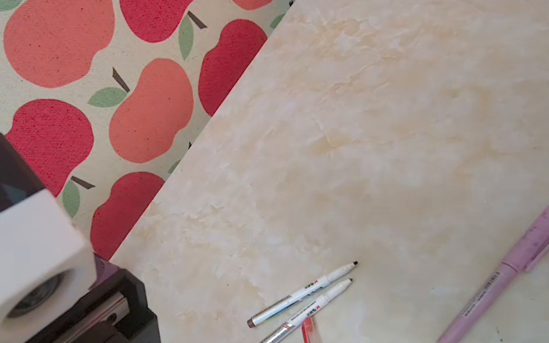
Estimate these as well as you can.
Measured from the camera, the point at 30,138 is 56.5cm away.
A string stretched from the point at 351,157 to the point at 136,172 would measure 39.7cm.
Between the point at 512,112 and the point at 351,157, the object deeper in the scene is the point at 351,157.
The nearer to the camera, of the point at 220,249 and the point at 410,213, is the point at 410,213.
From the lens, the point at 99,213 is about 67.2cm away.
